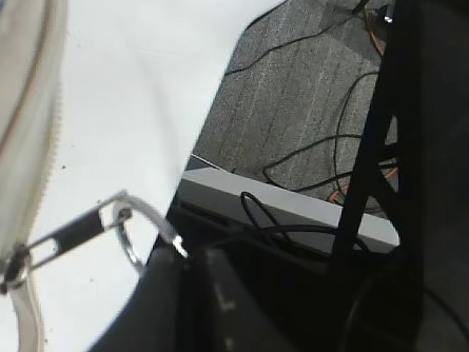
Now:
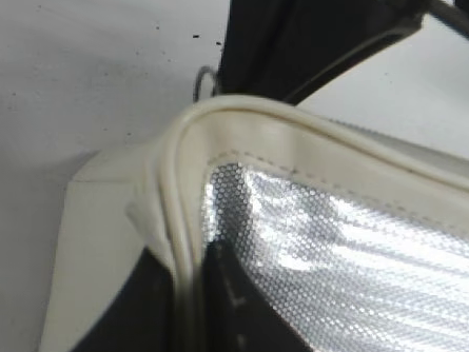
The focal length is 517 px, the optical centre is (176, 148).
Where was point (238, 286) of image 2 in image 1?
on the gripper
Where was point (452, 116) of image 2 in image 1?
[148, 32]
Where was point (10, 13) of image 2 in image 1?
out of view
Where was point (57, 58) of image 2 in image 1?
out of view
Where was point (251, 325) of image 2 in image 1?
on the gripper
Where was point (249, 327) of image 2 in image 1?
on the gripper
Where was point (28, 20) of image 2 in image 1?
out of view
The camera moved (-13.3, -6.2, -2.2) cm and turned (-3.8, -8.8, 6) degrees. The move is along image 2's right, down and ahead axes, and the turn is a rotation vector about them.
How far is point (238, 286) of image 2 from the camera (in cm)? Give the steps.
In image 1: it moves with the camera, so can't triangulate
Depth by eye ≈ 9.8 cm
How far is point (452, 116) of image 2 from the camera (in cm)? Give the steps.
In image 1: (148, 32)
Lens distortion: small
With the camera's turn undone = (148, 32) rotated by (3.8, 8.8, -6) degrees = (214, -5)
Disparity in x = 214 - 452 = -238 px
Pixels from centre = 214 - 176 = 38 px
Depth = (focal length · move right - pixels from centre · move ahead) / disparity = (517 · (-13.3) - 38 · (-2.2)) / (-238) = (-6876.1 - (-83.6)) / (-238) = -6792.5 / (-238) = 28.5 cm
